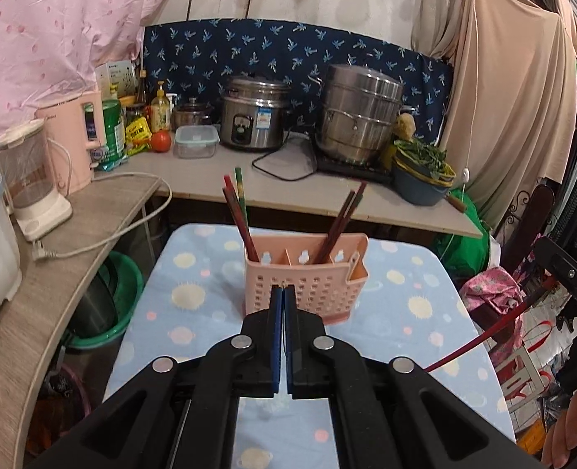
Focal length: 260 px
> From this vantage point, how far off is point (418, 221)? Use a full sentence.
Point (418, 221) sits 705 millimetres from the camera.
> depth from camera for point (370, 37)
Use a full sentence.
The estimated depth of point (370, 37) from the camera is 814 millimetres.
> What's the distance from my viewpoint to point (473, 187)? Use a full sentence.
The depth of point (473, 187) is 1129 millimetres.
